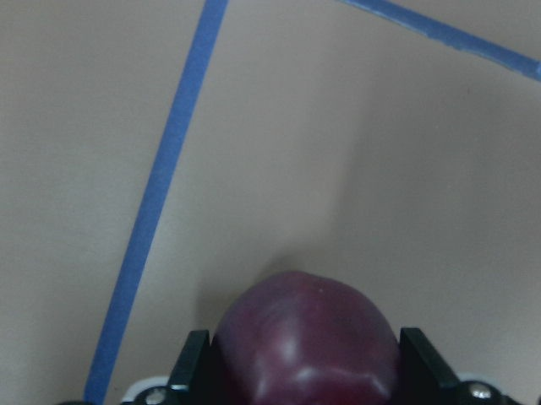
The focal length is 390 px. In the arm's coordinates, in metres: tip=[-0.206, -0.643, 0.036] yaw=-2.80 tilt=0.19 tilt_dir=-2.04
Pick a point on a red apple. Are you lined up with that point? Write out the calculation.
Red apple: pixel (301, 341)
Spot straight below the gripper: (303, 344)
Error right in the picture ≈ -0.007 m
Error up in the picture ≈ 0.013 m
Picture right, in the arm's axes = (cos(yaw), sin(yaw)) = (cos(-2.80), sin(-2.80)) = (-0.942, -0.335)
Picture up, in the arm's axes = (-sin(yaw), cos(yaw)) = (0.335, -0.942)
Move = error right × picture right + error up × picture up = -0.007 × (-0.942, -0.335) + 0.013 × (0.335, -0.942) = (0.011, -0.010) m
New position = tip + move = (-0.206, -0.643) + (0.011, -0.010) = (-0.195, -0.653) m
Distance to move = √(0.011² + (-0.010)²) = 0.015 m
Lined up (within 0.02 m)? 0.015 < 0.02, so yes
